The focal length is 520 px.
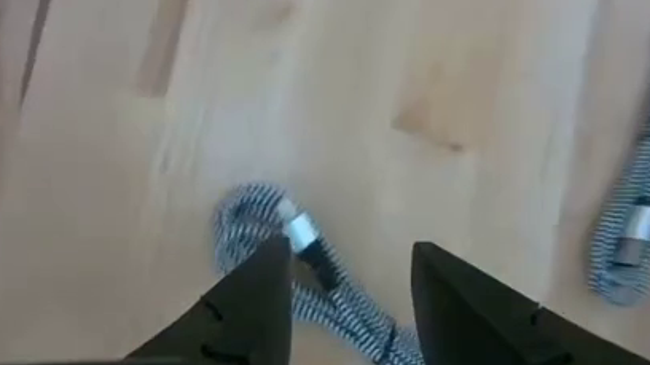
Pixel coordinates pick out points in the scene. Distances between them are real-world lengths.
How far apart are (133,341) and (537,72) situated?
0.200 m

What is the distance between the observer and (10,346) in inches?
6.43

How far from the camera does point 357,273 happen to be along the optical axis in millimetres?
204

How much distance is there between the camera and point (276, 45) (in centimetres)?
19.2

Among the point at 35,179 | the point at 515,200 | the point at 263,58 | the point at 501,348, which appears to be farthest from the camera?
the point at 515,200

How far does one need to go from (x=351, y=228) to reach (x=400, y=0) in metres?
0.095

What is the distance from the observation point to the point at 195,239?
0.600ft

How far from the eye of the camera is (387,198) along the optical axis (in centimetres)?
20.8

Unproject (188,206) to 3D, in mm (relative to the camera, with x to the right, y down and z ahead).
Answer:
(-48, 8, 182)

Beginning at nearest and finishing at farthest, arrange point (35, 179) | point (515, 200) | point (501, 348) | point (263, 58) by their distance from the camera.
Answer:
1. point (501, 348)
2. point (35, 179)
3. point (263, 58)
4. point (515, 200)

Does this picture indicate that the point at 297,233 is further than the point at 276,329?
Yes

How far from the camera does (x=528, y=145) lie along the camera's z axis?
231 mm

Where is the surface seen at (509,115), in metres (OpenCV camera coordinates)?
(0.080, -0.029, 0.227)

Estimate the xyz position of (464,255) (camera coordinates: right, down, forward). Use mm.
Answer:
(59, 31, 220)

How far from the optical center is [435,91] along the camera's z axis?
0.705 feet

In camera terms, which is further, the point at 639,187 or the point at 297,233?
the point at 639,187

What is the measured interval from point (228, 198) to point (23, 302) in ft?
0.244

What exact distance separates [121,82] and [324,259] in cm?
9.3

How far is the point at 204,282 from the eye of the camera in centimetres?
18.4

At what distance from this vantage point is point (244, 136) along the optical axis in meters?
0.189

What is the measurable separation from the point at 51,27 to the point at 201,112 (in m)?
0.056

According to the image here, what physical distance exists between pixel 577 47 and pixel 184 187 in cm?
18.8

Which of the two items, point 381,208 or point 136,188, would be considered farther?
point 381,208
